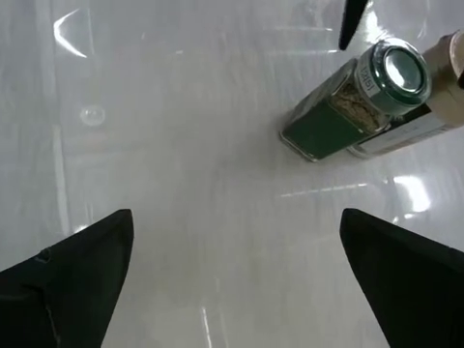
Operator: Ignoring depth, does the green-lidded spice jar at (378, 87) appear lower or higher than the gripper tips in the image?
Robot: higher
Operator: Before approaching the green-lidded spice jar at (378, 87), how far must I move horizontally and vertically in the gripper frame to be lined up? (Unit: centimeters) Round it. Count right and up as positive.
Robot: (+8, +4)
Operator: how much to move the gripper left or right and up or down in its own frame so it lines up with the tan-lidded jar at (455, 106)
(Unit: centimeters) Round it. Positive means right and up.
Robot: (+14, +3)
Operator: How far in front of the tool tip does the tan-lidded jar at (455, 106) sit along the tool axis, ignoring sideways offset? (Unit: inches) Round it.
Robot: 4
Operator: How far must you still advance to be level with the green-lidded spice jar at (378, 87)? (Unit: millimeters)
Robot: 84
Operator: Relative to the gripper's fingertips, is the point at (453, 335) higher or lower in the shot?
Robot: lower
